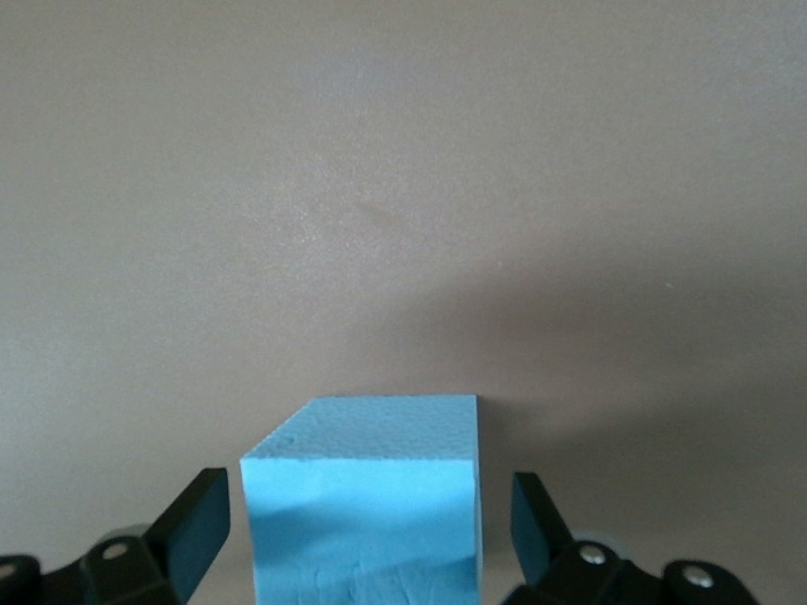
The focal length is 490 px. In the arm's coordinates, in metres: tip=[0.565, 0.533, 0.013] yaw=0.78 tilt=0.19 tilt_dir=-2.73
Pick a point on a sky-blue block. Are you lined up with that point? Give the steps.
Sky-blue block: at (362, 485)
Going straight down, the gripper lands at: (374, 482)
Gap right in the picture ≈ 0.008 m, ignoring height (the point only appears left of the landing spot because of the viewpoint)
Gap up in the picture ≈ 0.018 m
Picture right, in the arm's axes = (cos(yaw), sin(yaw)) = (cos(0.78), sin(0.78)) = (0.711, 0.703)
Picture up, in the arm's axes = (-sin(yaw), cos(yaw)) = (-0.703, 0.711)
Move = gap right * picture right + gap up * picture up = 0.008 * (0.711, 0.703) + 0.018 * (-0.703, 0.711) = (-0.007, 0.018) m
Target = tip + move = (0.565, 0.533) + (-0.007, 0.018) = (0.558, 0.551) m
Length of the move = sqrt((-0.007)^2 + 0.018^2) = 0.019 m
Lined up (within 0.02 m)? 0.019 < 0.02, so yes
